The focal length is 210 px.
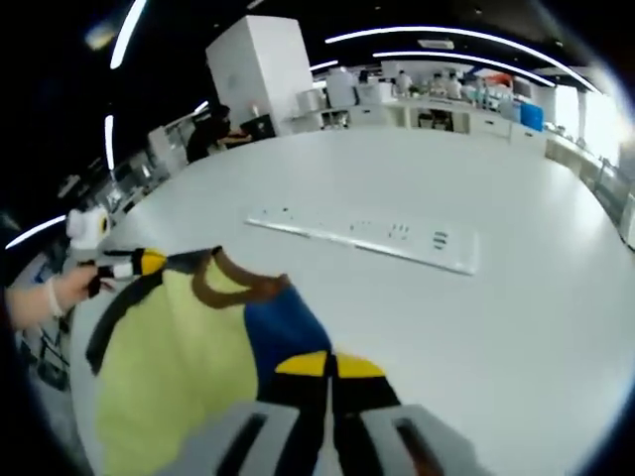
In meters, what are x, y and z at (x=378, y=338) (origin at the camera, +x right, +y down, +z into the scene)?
(0.036, 0.058, 0.136)

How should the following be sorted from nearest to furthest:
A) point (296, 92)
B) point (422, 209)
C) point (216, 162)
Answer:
point (422, 209), point (216, 162), point (296, 92)

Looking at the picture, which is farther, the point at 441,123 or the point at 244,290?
the point at 441,123

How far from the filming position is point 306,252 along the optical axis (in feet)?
0.71

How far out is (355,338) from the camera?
140 millimetres

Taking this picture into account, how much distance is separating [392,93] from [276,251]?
93.43 inches

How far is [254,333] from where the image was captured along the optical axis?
14.5cm

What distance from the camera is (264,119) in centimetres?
200.9

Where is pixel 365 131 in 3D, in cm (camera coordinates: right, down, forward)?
(12.6, -41.1, 59.1)

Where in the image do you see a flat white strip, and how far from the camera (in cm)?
(366, 238), 21.2 cm

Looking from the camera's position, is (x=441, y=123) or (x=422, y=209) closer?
(x=422, y=209)

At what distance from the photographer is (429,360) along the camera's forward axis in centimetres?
11.5

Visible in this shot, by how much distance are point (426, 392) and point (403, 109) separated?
108.50 inches

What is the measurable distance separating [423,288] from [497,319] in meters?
0.07

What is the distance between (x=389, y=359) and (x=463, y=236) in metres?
0.15

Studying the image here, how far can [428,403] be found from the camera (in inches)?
3.71

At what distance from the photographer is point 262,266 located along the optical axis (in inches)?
8.49

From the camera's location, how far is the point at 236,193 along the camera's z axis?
395 mm
